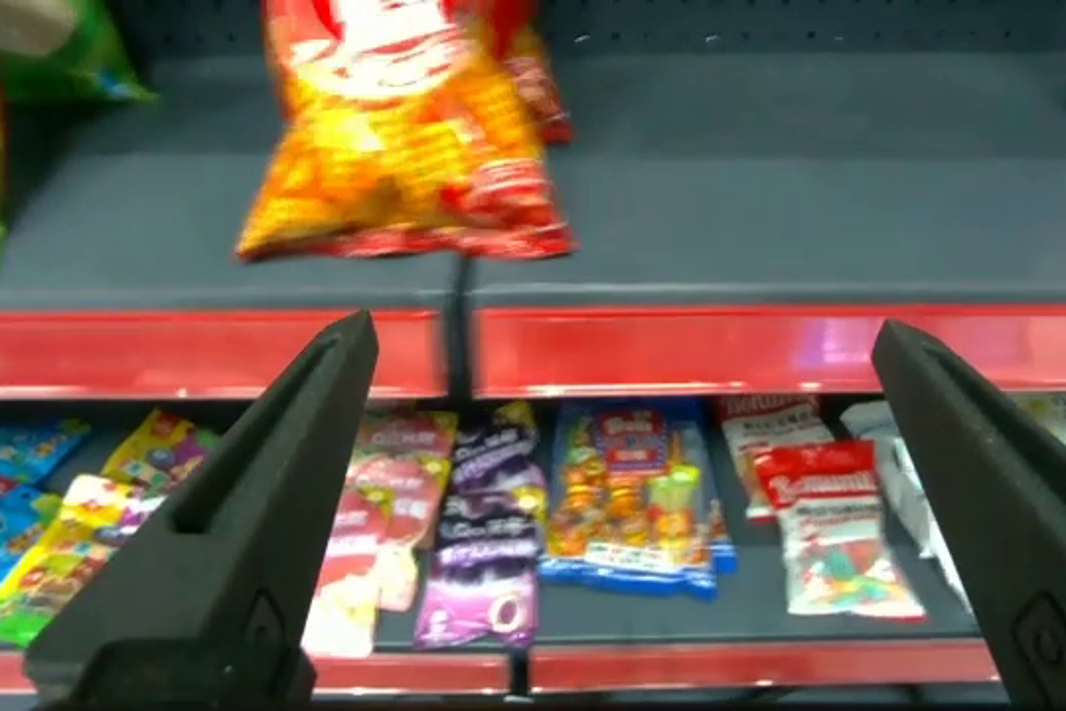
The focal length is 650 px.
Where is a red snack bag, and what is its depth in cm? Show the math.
Pixel: (816, 476)
Edge pixels: (816, 445), (856, 612)
Apparent size = sqrt((856 - 816)^2 + (612 - 445)^2) = 172 px
Actual size ≈ 15.5 cm
Depth = focal length * actual size / apparent size = 650 * 15.5 / 172 = 58.6 cm
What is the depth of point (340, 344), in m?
0.114
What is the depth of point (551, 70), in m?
0.451
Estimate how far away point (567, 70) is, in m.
0.451
